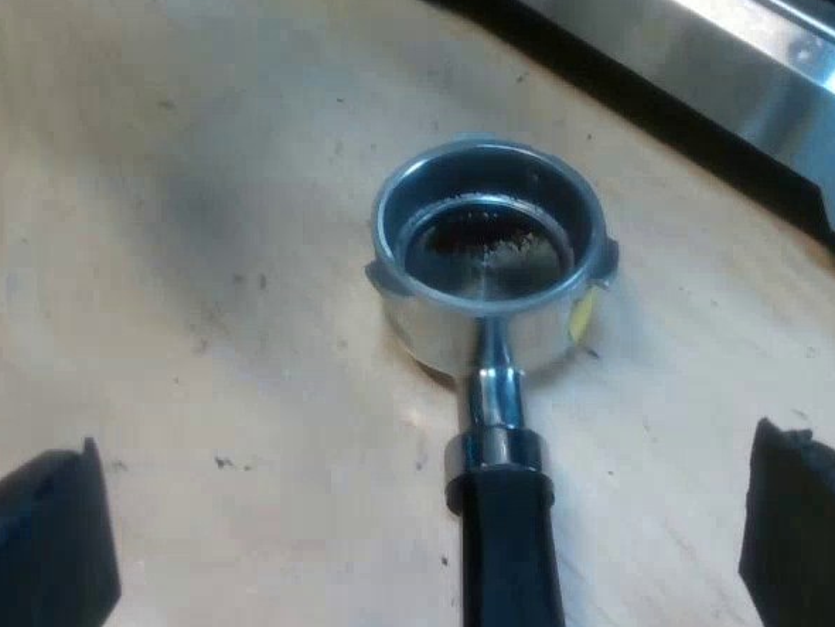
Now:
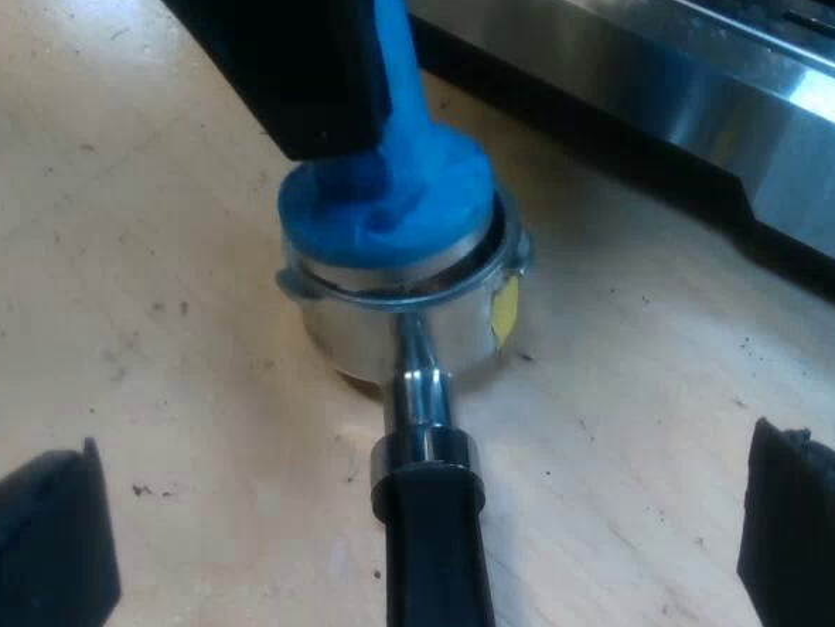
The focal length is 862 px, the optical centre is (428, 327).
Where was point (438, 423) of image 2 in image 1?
[512, 425]
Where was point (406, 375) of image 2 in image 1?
[482, 372]
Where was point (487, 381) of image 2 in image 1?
[555, 375]
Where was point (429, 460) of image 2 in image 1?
[504, 462]
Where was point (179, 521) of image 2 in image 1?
[258, 496]
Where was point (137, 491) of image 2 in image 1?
[220, 464]
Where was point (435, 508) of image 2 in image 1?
[509, 511]
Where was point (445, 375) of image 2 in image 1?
[518, 374]
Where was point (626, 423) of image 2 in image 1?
[688, 427]
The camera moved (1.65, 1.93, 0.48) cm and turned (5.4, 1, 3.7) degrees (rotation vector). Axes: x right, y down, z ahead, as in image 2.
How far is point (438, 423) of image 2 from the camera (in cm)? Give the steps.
In image 1: (512, 425)
Lens distortion: small
Without the rotation = (512, 425) rotated by (-5.4, -1, -3.7) degrees = (507, 503)
Disparity in y = 503 - 423 = 80 px
Pixels from centre = 503 - 327 = 176 px
Depth = (focal length * move down - pixels from centre * move ahead) / disparity = (862 * 1.93 - 176 * 0.48) / 80 = (1663.66 - 84.48) / 80 = 1579.18 / 80 = 19.7 cm
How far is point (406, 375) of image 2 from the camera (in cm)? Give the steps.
In image 1: (482, 372)
Lens distortion: small
Without the rotation = (482, 372) rotated by (-5.4, -1, -3.7) degrees = (473, 451)
Disparity in y = 451 - 375 = 76 px
Pixels from centre = 451 - 327 = 124 px
Depth = (focal length * move down - pixels from centre * move ahead) / disparity = (862 * 1.93 - 124 * 0.48) / 76 = (1663.66 - 59.52) / 76 = 1604.14 / 76 = 21.1 cm
